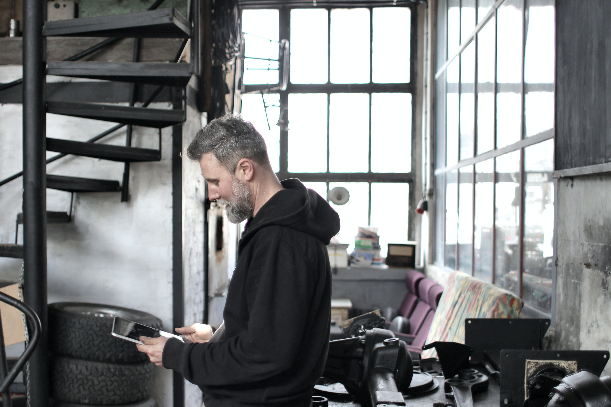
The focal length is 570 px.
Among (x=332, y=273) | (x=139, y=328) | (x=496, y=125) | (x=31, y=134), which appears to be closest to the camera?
(x=139, y=328)

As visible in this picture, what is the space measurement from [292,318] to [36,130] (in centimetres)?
220

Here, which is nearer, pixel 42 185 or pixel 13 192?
pixel 42 185

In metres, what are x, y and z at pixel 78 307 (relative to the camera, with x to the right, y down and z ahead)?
(-1.39, 0.64, 3.36)

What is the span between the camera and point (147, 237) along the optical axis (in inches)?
150

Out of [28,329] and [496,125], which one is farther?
[496,125]

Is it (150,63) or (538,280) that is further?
(538,280)

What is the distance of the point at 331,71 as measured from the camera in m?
8.24

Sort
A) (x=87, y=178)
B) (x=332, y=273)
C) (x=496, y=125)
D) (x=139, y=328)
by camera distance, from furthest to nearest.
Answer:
(x=332, y=273) > (x=496, y=125) > (x=87, y=178) > (x=139, y=328)

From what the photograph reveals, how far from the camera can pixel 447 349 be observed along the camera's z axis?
7.49ft

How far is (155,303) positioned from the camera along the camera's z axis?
3.79 metres

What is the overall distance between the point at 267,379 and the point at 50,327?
2.17 m

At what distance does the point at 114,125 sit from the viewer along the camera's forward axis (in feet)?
12.7

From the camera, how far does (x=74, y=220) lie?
383 cm

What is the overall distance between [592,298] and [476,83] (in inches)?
135

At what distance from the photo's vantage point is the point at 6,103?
3.88 m

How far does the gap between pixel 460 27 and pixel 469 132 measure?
1.27m

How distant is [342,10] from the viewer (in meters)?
8.30

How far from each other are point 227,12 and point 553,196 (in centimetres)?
305

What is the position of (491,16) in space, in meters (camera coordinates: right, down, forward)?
(1.64, -1.65, 5.23)

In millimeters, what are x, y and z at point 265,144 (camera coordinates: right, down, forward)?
(-128, -186, 1812)

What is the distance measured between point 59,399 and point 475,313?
278 cm

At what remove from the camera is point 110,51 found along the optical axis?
12.8ft
